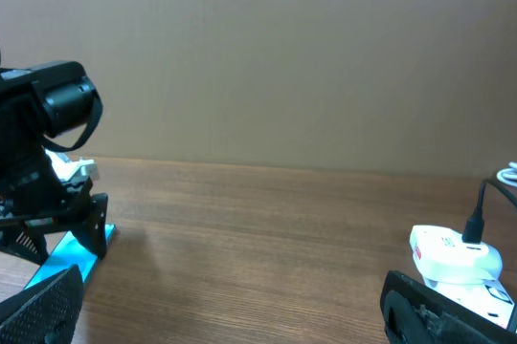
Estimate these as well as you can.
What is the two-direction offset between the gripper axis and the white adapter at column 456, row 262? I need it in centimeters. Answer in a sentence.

To line the gripper up with the white adapter at column 456, row 262 in its own frame, it should move 21.0 cm right and 12.8 cm down.

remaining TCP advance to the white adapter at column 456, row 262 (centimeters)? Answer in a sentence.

The white adapter at column 456, row 262 lies ahead of the gripper tips, along the gripper axis, by 15.9 cm.

